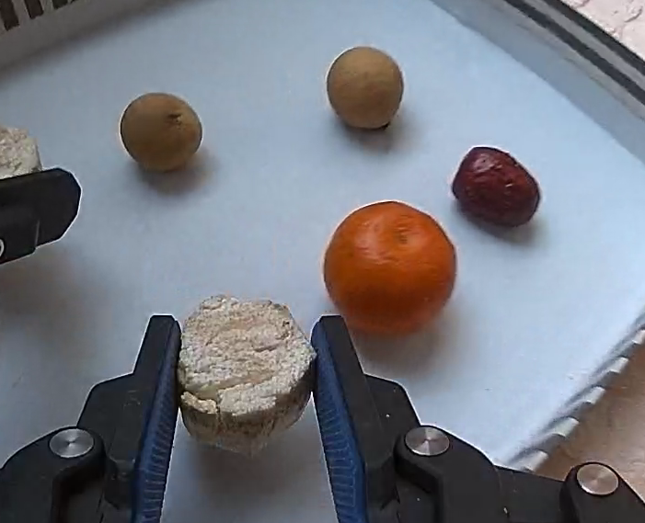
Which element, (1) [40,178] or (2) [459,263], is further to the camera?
(2) [459,263]

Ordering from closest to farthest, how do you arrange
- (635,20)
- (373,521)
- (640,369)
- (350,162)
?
(373,521) → (640,369) → (350,162) → (635,20)

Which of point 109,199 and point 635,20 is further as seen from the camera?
point 635,20

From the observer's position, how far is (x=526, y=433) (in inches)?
5.49

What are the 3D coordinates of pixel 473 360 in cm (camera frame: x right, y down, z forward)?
(4.1, 2.7, 15.0)

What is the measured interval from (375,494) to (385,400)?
0.02m

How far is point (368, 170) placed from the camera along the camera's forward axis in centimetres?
18.1

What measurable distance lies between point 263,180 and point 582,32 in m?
0.13

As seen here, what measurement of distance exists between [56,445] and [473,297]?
0.393 ft

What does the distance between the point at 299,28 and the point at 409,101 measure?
59mm

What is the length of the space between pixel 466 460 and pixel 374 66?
0.13 meters

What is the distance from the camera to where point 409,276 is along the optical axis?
0.13 metres

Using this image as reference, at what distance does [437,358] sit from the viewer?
150 mm

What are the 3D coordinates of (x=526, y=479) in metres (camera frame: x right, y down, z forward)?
(0.032, 0.034, 0.080)

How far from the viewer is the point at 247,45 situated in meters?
0.21

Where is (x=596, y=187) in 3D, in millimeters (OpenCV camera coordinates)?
(99, -23, 185)

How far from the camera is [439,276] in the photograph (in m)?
0.14

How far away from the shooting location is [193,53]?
0.20 metres

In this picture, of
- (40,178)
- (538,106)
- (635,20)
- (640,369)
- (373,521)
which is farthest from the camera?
(635,20)

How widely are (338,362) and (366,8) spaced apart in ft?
0.59

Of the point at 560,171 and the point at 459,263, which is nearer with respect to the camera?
the point at 459,263

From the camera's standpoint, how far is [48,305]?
147 millimetres

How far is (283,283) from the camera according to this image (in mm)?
158
